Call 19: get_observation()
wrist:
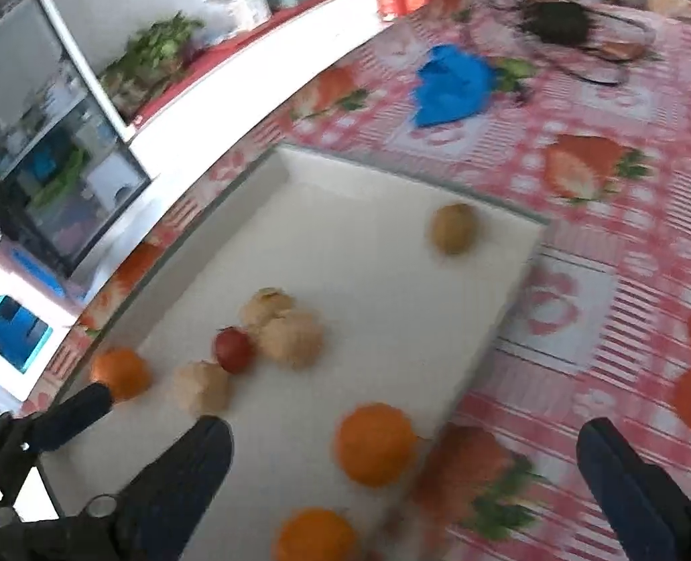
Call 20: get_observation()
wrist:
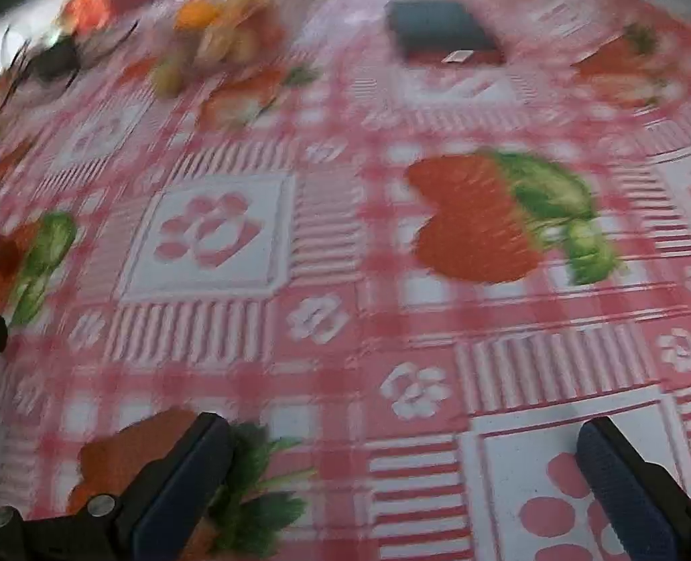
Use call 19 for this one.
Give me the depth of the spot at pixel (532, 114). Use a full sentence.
From where the picture was taken, the spot at pixel (532, 114) is about 298 millimeters away.
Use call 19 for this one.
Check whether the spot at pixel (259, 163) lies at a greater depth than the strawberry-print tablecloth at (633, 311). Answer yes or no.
yes
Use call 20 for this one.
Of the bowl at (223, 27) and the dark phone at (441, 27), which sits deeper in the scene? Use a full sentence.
Depth comparison of the bowl at (223, 27) and the dark phone at (441, 27): the farther is the dark phone.
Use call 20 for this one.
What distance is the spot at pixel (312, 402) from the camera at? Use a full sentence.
Along the camera's viewing axis, the spot at pixel (312, 402) is 120 millimeters out.
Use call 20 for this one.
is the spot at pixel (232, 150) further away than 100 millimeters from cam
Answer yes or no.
yes
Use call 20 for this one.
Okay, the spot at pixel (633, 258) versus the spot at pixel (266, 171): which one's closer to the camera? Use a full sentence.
Comparing the spot at pixel (633, 258) with the spot at pixel (266, 171), the nearer to the camera is the spot at pixel (633, 258).
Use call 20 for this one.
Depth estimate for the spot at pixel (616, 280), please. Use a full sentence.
From the lens, the spot at pixel (616, 280) is about 131 millimeters away.
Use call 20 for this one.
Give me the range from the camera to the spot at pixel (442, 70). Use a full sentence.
The distance from the camera to the spot at pixel (442, 70) comes out to 244 millimeters.
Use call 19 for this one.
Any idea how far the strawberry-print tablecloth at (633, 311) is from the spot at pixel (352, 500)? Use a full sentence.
The Euclidean distance from the strawberry-print tablecloth at (633, 311) to the spot at pixel (352, 500) measures 172 millimeters.
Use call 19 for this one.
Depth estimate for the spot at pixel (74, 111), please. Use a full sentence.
The spot at pixel (74, 111) has a depth from the camera of 1139 millimeters.
